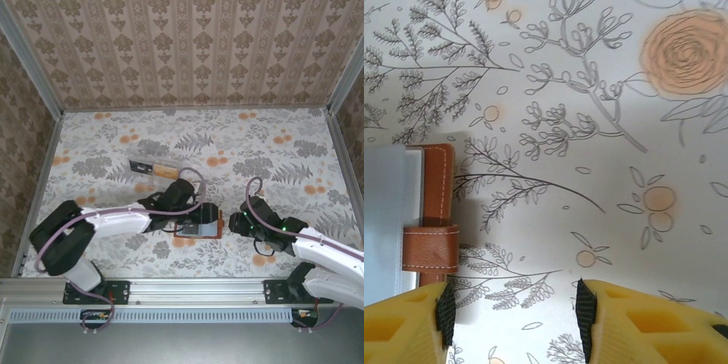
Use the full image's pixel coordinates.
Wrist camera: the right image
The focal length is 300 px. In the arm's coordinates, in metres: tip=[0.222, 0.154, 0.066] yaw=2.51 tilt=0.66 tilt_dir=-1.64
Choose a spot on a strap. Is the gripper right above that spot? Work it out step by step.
Strap: pixel (431, 245)
Going straight down, the gripper lands at: (558, 266)
Error right in the image ≈ -0.053 m
Error up in the image ≈ 0.010 m
Image right, in the arm's axes = (cos(yaw), sin(yaw)) = (cos(2.51), sin(2.51)) = (-0.807, 0.590)
Image up, in the arm's axes = (-sin(yaw), cos(yaw)) = (-0.590, -0.807)
Move = error right × image right + error up × image up = -0.053 × (-0.807, 0.590) + 0.010 × (-0.590, -0.807) = (0.037, -0.039) m
Target = tip + move = (0.222, 0.154) + (0.037, -0.039) = (0.259, 0.115) m
Length of the move = √(0.037² + (-0.039)²) = 0.054 m
Lined up (within 0.02 m)? 0.054 ≥ 0.02, so no
